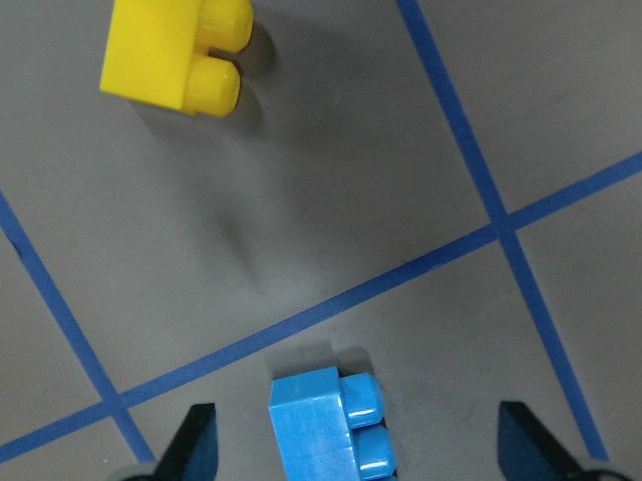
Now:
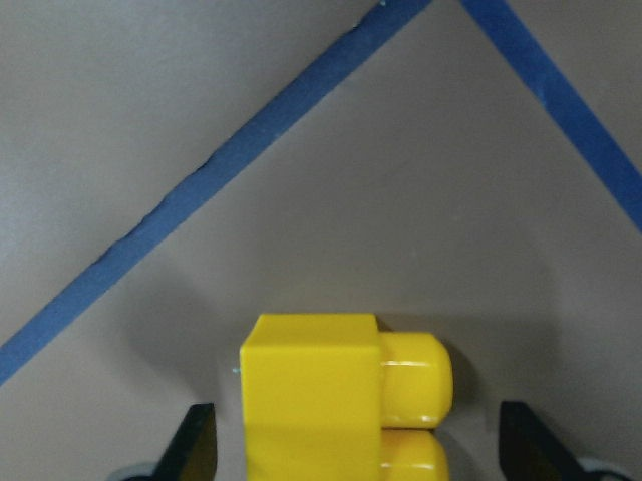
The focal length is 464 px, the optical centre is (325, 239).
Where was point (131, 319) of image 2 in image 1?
out of view
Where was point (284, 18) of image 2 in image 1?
out of view
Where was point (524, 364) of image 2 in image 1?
[310, 26]
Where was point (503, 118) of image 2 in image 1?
out of view
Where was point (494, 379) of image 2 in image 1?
[288, 32]
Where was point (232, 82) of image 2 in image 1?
out of view
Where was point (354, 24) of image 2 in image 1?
out of view
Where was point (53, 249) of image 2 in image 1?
out of view
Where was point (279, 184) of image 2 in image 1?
out of view
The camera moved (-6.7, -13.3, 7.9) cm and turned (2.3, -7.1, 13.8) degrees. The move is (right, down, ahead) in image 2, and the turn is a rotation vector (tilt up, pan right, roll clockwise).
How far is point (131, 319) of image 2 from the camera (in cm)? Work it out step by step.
Match in image 1: out of view, so can't triangulate
Depth by eye ≈ 15.6 cm
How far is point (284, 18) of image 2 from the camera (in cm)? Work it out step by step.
Match in image 1: out of view, so can't triangulate
Depth by eye ≈ 13.9 cm
